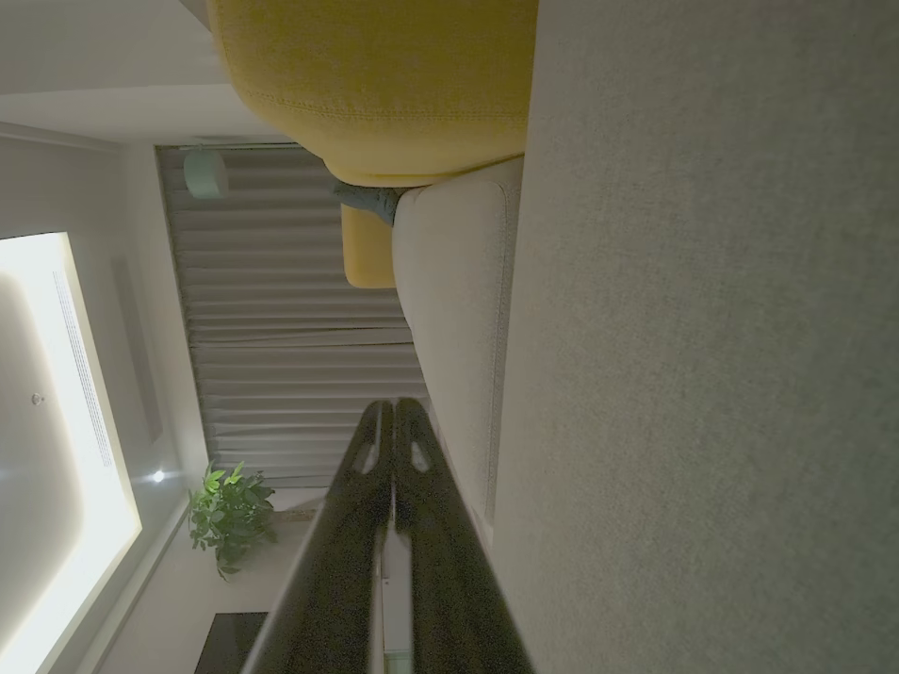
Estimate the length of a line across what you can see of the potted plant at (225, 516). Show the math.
Real size ≈ 73.5 cm
Edge pixels: (192, 544), (264, 484)
Apparent size = √((264 − 192)² + (544 − 484)²) = 94 px
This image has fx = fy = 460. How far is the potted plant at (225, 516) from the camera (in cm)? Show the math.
Distance = focal length × real size / apparent size = 460 × 73.5 / 94 = 359.7 cm
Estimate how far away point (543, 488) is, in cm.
31.5
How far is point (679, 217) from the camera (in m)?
0.17
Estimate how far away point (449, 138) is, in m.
0.53
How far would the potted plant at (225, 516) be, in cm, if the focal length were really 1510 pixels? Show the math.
Distance = focal length × real size / apparent size = 1510 × 73.5 / 94 = 1180.7 cm
